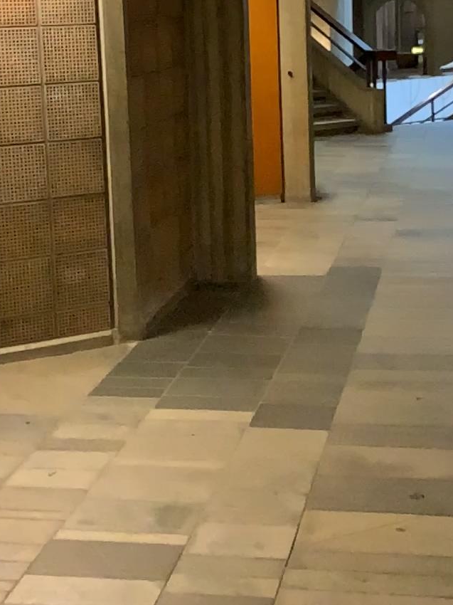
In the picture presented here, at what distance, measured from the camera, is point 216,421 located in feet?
14.0

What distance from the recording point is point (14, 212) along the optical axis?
16.2ft

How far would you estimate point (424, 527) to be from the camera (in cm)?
338

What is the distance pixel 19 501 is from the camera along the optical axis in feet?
12.2

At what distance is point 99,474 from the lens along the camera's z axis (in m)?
3.87

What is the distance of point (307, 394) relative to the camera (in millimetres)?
4496
